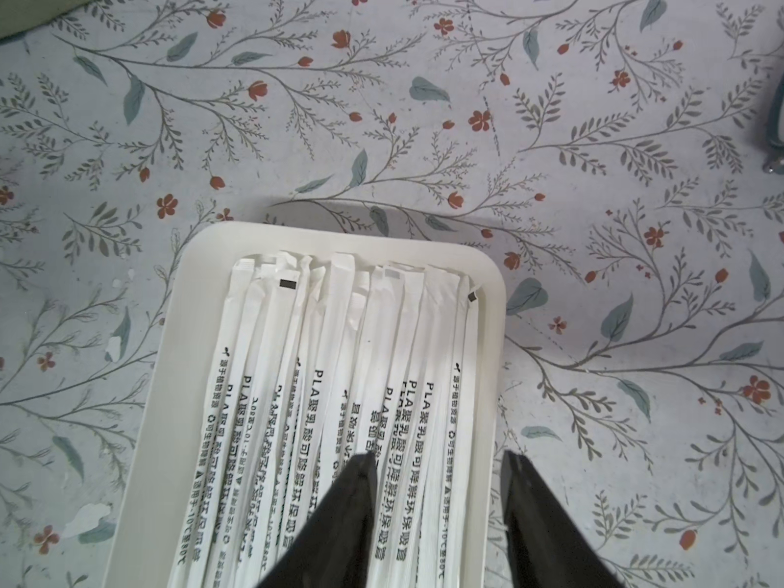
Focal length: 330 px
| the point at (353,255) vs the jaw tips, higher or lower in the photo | higher |
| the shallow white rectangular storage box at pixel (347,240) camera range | 213 mm |
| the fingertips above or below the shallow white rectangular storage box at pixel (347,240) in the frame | below |
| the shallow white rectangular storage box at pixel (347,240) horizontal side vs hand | left |
